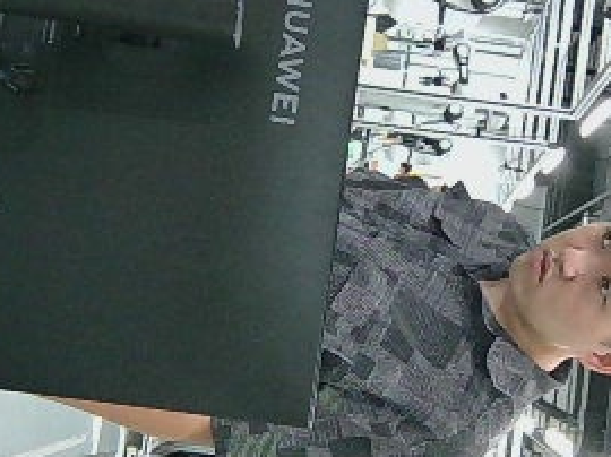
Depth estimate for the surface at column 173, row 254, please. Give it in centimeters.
Approx. 81.5 centimeters

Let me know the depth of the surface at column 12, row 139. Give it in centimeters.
Approx. 83.7 centimeters

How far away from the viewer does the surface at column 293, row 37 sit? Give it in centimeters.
Approx. 81.7 centimeters

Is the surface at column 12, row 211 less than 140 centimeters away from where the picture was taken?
Yes

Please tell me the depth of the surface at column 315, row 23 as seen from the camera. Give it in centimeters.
Approx. 81.8 centimeters

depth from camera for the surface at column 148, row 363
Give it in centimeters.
Approx. 81.7 centimeters

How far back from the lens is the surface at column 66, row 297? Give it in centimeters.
Approx. 82.4 centimeters

